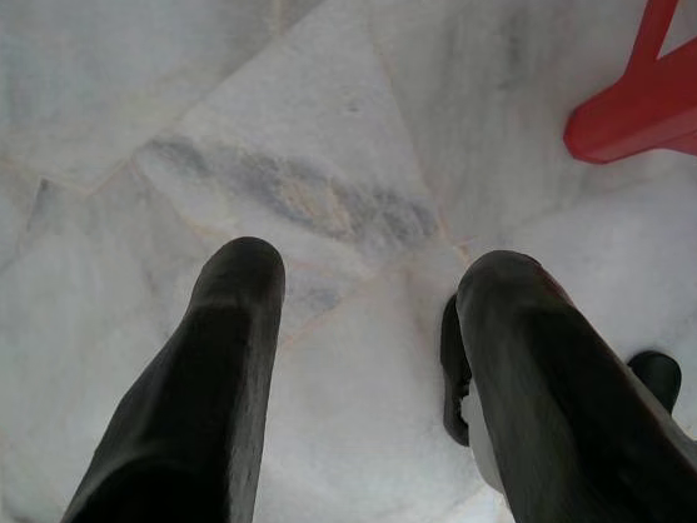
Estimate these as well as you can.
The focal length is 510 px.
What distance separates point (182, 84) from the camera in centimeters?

About 66.3 centimetres

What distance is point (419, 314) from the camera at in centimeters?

About 67.0 centimetres

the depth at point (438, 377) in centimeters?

About 67.3 centimetres

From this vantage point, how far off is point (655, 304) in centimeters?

About 66.8 centimetres

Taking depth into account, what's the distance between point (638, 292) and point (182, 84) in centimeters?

About 65.9 centimetres

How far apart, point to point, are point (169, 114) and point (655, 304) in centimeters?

About 68.6 centimetres

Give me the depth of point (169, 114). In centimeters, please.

About 66.6 centimetres

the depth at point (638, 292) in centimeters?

About 66.7 centimetres

